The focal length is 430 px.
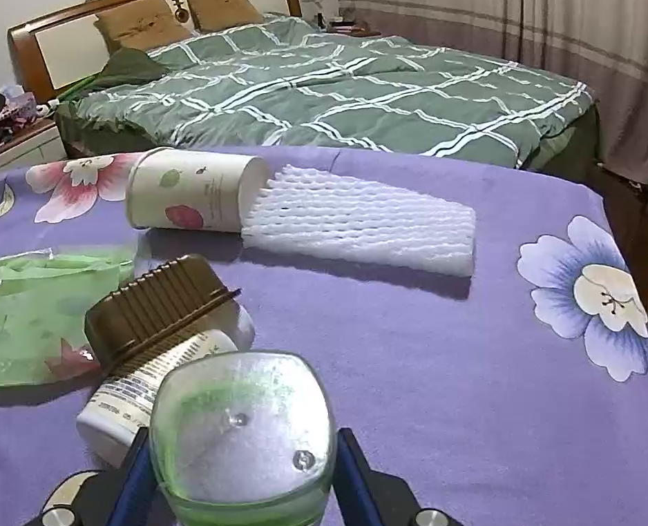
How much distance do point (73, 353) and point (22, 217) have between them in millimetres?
251

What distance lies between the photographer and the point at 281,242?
10.60 inches

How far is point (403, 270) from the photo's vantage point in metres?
0.26

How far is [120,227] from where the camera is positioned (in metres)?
0.32

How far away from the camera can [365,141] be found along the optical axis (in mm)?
835

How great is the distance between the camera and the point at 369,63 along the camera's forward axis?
1532 millimetres

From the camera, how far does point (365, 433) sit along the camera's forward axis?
0.576 feet

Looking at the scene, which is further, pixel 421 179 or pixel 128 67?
pixel 128 67

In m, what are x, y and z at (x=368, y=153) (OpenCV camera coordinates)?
(0.039, -0.092, 0.350)

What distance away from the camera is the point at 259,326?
0.743 feet

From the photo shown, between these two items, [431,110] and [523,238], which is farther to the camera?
[431,110]

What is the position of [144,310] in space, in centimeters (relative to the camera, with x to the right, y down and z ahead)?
(-7.1, 1.8, 15.6)

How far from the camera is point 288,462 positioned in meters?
0.09

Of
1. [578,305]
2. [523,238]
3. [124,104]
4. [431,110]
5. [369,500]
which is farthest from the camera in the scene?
[124,104]

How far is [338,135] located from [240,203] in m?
0.65

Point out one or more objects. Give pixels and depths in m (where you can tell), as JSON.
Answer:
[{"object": "upturned clear plastic cup", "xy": [240, 406]}, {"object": "purple flowered tablecloth", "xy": [421, 380], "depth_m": 0.198}]

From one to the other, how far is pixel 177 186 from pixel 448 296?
7.32 inches

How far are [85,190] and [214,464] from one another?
0.36 meters
